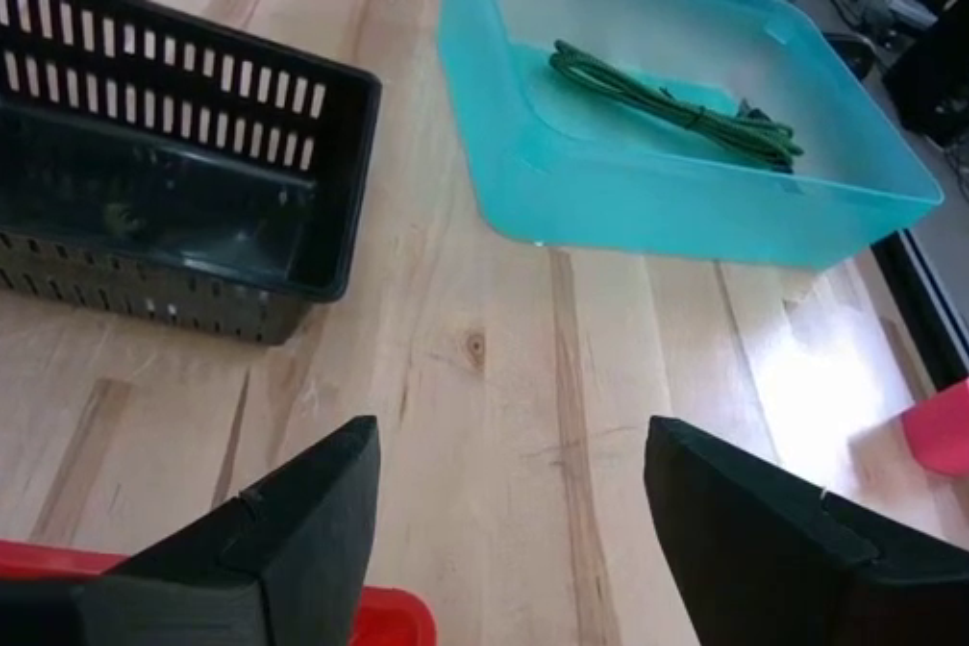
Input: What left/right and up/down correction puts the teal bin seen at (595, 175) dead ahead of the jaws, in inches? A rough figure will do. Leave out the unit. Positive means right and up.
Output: (+2, +1)
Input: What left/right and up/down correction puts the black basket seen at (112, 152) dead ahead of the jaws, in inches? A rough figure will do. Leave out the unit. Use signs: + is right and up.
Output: (-6, +2)
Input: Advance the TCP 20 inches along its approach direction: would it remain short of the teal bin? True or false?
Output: false
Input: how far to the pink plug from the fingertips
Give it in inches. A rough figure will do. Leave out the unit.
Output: 12
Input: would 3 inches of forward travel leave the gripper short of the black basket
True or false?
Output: true
